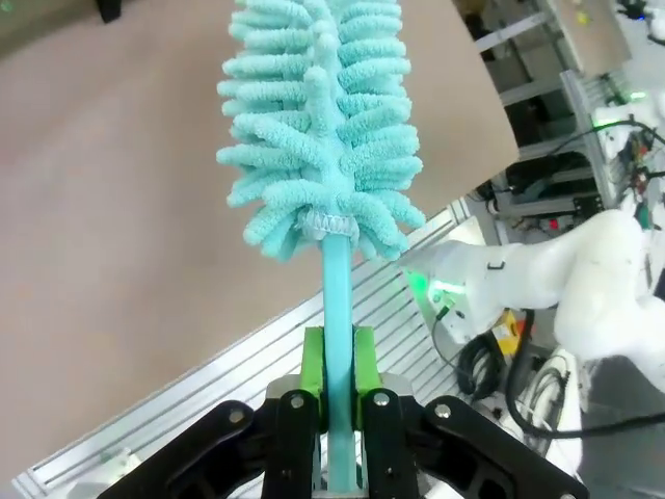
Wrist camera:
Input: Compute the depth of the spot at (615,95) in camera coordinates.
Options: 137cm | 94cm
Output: 137cm
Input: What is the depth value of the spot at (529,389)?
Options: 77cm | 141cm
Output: 77cm
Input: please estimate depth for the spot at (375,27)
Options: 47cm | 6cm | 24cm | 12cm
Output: 12cm
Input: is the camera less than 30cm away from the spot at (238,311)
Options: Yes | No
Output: No
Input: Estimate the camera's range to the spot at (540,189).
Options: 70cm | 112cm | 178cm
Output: 178cm
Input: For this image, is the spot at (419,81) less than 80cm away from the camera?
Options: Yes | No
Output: Yes
